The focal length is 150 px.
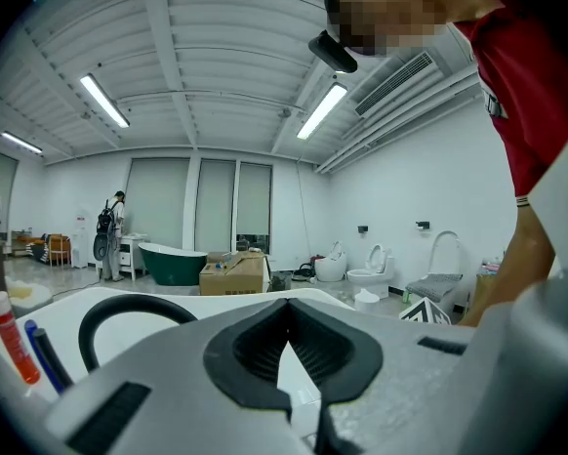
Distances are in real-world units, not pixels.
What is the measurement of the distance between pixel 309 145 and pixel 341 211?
176.1 centimetres

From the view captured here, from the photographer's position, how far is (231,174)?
3.256m

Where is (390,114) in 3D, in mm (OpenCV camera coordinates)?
(1585, -1676, 1572)

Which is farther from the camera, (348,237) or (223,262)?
(348,237)

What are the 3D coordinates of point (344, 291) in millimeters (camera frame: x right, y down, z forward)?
(1012, 1064, 2228)

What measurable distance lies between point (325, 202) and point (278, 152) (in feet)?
5.779

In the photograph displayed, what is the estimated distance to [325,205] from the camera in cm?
384.1

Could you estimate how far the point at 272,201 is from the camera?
11.254 ft

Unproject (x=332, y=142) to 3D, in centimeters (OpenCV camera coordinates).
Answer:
(108.3, -192.0, 294.4)

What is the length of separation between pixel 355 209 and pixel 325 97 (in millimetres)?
2297

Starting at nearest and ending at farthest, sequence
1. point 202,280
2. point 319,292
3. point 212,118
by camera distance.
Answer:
point 319,292 → point 202,280 → point 212,118

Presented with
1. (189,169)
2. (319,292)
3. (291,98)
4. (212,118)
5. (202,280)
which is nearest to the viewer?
(319,292)

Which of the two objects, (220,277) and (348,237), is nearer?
(220,277)

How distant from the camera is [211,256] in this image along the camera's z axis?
2.282 meters

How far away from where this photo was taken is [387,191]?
2.306 meters

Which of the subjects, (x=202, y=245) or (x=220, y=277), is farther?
(x=202, y=245)

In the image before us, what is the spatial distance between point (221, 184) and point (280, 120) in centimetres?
188.4

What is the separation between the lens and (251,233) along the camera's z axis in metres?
3.329

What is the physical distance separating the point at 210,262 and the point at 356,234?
294.5cm

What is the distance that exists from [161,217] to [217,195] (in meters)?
1.372

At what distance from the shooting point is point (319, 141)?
295.6cm

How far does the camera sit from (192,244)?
9.320 feet

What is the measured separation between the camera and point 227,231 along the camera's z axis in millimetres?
3193
